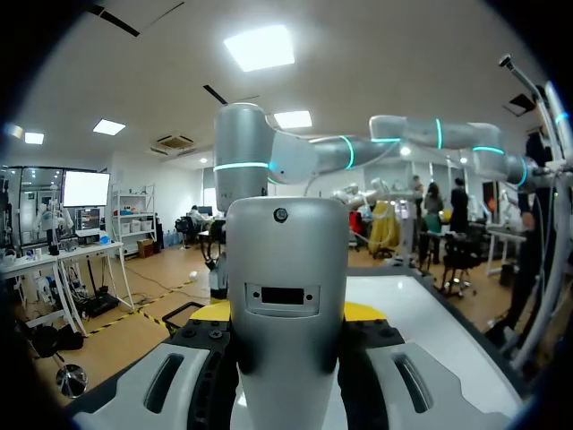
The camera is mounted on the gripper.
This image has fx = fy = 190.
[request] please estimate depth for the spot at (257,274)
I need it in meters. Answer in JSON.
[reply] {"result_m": 0.070}
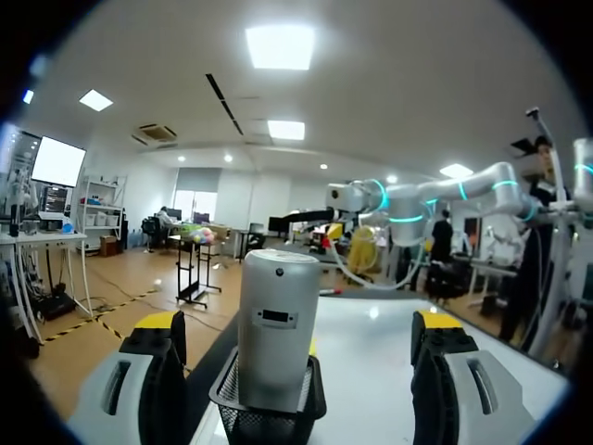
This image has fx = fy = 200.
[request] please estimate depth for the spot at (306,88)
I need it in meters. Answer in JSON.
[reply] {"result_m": 1.908}
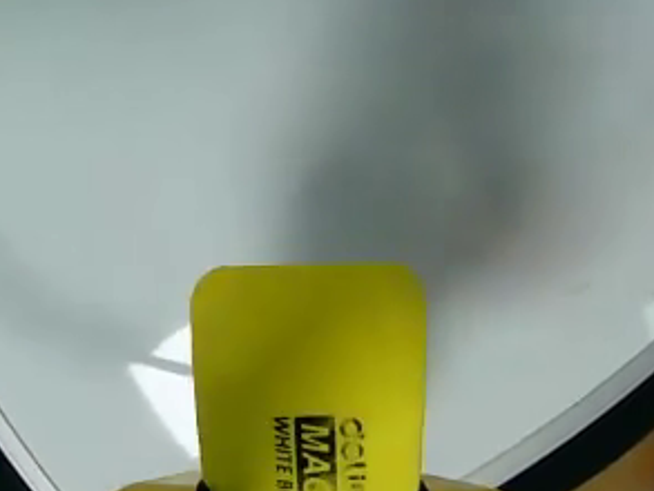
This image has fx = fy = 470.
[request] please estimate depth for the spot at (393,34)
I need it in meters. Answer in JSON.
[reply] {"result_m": 0.183}
